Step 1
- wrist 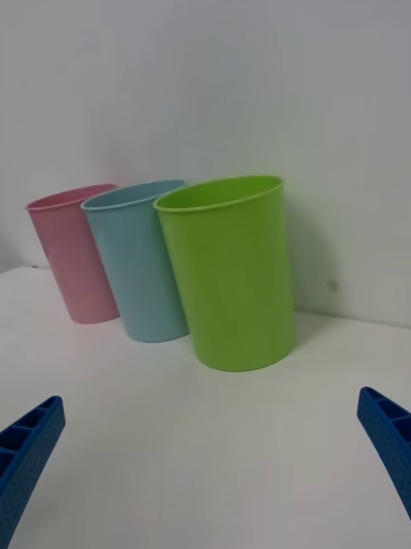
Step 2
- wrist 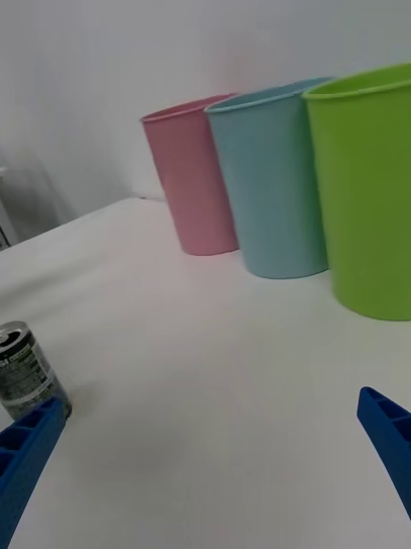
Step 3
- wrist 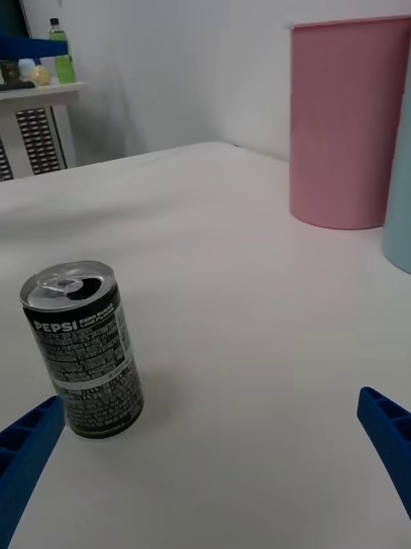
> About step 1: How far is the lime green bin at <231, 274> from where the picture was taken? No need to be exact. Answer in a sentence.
The estimated depth of the lime green bin at <231, 274> from the camera is 47cm.
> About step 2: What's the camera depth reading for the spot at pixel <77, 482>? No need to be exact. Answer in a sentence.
The distance between the camera and the spot at pixel <77, 482> comes out to 32cm.
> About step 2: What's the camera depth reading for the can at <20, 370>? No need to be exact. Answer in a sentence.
The range from the camera to the can at <20, 370> is 34cm.
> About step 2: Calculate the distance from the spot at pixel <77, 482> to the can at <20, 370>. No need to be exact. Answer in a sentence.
The actual distance between the spot at pixel <77, 482> and the can at <20, 370> is close to 11cm.
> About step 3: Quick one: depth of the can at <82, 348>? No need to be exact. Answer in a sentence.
The can at <82, 348> sits 21cm from the camera.
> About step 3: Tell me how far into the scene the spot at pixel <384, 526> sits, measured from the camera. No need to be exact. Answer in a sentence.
The estimated depth of the spot at pixel <384, 526> from the camera is 19cm.
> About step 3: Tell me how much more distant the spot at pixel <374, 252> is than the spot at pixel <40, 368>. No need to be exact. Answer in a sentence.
Along the optical axis, the spot at pixel <374, 252> lies beyond the spot at pixel <40, 368> by 13cm.
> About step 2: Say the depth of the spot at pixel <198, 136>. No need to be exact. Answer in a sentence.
By my estimate, the spot at pixel <198, 136> is 57cm from the camera.
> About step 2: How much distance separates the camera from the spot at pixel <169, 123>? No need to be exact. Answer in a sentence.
From where the picture was taken, the spot at pixel <169, 123> is about 57cm away.
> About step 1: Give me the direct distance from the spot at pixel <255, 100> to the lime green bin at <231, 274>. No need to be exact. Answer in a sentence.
The 3D distance between the spot at pixel <255, 100> and the lime green bin at <231, 274> comes to 25cm.
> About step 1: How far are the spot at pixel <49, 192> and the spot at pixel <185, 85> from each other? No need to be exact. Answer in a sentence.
The spot at pixel <185, 85> lies at a distance from the spot at pixel <49, 192> of about 48cm.
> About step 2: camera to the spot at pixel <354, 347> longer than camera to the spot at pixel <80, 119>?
no
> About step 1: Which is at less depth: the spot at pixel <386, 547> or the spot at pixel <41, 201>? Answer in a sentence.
Of the two, the spot at pixel <386, 547> and the spot at pixel <41, 201>, the one nearest the camera is the spot at pixel <386, 547>.
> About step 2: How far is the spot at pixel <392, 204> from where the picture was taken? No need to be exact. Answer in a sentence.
The spot at pixel <392, 204> lies at roughly 35cm from the camera.
